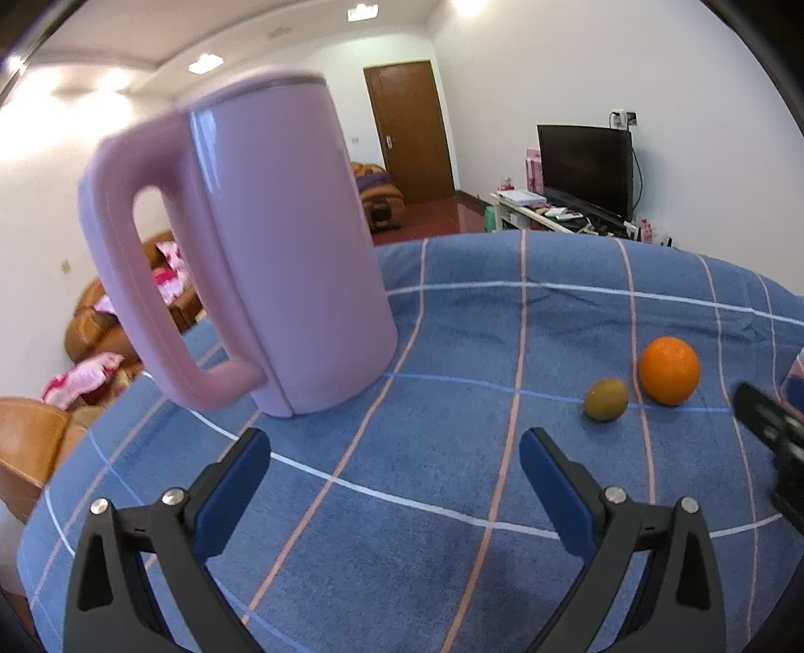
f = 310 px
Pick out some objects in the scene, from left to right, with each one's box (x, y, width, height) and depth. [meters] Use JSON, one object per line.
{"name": "purple mug", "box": [79, 71, 318, 346], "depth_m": 0.124}
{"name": "pink pillow", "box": [93, 268, 96, 47], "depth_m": 1.784}
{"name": "pink pillow", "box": [156, 241, 30, 30], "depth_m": 2.066}
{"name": "brown leather sofa", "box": [352, 162, 54, 71], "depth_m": 2.868}
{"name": "brown wooden door", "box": [364, 61, 91, 142], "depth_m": 3.071}
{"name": "white tv stand", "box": [490, 193, 83, 41], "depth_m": 1.737}
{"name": "pink box", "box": [526, 149, 18, 45], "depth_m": 1.698}
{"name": "black television", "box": [538, 125, 95, 97], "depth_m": 1.165}
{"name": "green round fruit", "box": [584, 378, 45, 44], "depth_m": 0.143}

